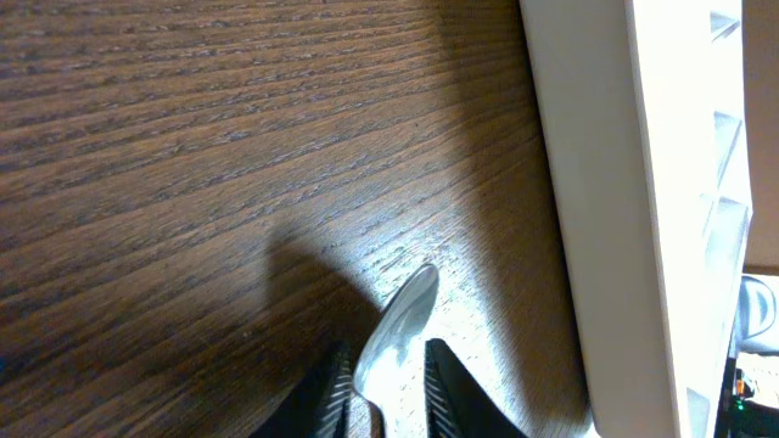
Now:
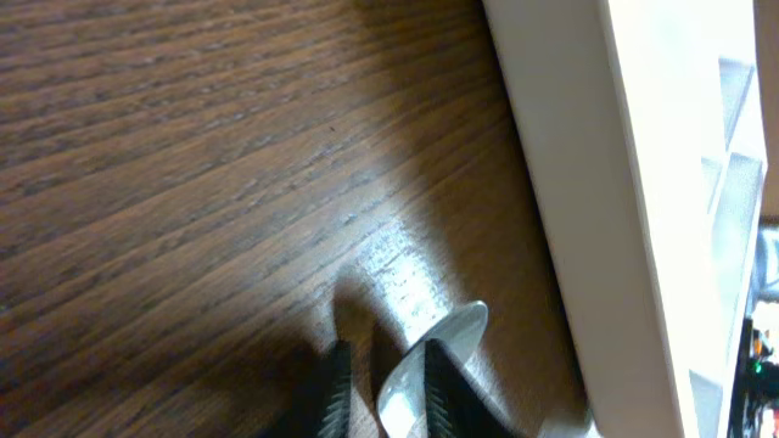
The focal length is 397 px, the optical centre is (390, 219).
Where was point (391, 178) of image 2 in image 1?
[453, 170]
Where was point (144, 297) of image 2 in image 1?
[288, 230]
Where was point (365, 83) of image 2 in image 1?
[441, 92]
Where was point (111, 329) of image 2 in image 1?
[267, 250]
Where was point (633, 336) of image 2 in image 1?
[637, 331]
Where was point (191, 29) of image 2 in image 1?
[335, 36]
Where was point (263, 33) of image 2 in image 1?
[378, 44]
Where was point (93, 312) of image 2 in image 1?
[258, 234]
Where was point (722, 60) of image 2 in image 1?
[715, 111]
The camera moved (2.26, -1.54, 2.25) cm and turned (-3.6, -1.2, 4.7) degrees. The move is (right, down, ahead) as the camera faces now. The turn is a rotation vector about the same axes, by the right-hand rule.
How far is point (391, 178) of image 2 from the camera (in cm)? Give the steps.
In image 1: (453, 170)
Lens distortion: small
With the camera's turn undone = (453, 170) rotated by (3.6, 1.2, -4.7) degrees = (457, 139)
Disparity in x = 457 - 391 = 66 px
Pixels from centre = 457 - 390 = 67 px
Depth = (focal length * move right - pixels from centre * move ahead) / disparity = (397 * 2.26 - 67 * 2.25) / 66 = (897.22 - 150.75) / 66 = 746.47 / 66 = 11.3 cm
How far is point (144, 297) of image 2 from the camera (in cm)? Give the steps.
In image 1: (288, 230)
Lens distortion: small
With the camera's turn undone = (288, 230) rotated by (3.6, 1.2, -4.7) degrees = (297, 213)
Disparity in x = 297 - 144 = 153 px
Pixels from centre = 297 - 390 = -93 px
Depth = (focal length * move right - pixels from centre * move ahead) / disparity = (397 * 2.26 - (-93) * 2.25) / 153 = (897.22 - (-209.25)) / 153 = 1106.47 / 153 = 7.2 cm
